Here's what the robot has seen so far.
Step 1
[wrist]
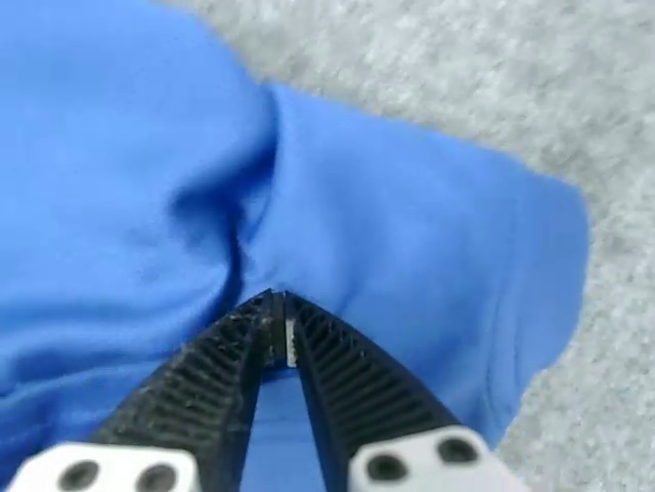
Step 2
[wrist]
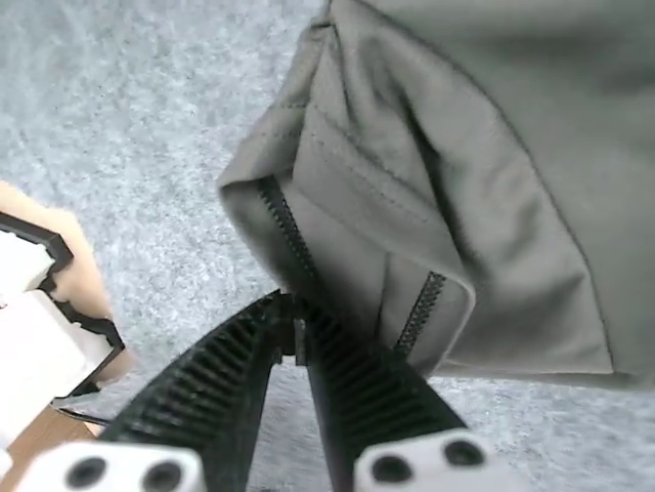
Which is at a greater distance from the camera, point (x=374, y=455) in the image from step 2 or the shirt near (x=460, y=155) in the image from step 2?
shirt near (x=460, y=155) in the image from step 2
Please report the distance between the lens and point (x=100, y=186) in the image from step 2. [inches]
6.8
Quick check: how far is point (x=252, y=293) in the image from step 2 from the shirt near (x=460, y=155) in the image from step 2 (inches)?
3.8
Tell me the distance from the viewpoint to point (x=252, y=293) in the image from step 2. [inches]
7.1
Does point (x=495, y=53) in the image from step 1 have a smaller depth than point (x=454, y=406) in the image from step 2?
yes
